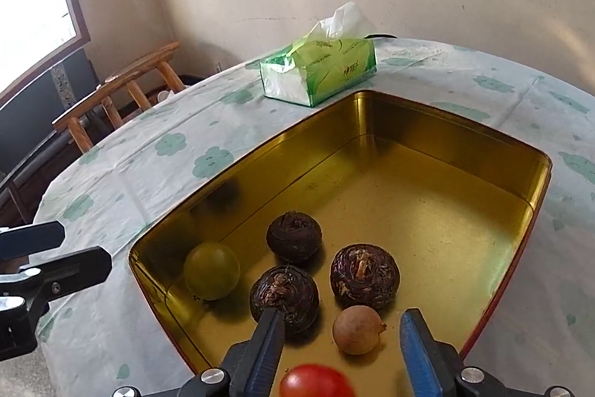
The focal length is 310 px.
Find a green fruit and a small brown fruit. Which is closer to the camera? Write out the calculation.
Green fruit: pixel (212, 270), depth ≈ 17.0 cm
Small brown fruit: pixel (358, 329), depth ≈ 14.6 cm
Compare the depths: 14.6 < 17.0
Closer: small brown fruit
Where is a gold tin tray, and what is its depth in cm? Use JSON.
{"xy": [449, 202], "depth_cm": 22.1}
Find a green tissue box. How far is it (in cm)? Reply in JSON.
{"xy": [318, 68], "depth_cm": 31.7}
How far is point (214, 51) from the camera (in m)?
1.597
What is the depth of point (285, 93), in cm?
35.2
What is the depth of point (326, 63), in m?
0.325
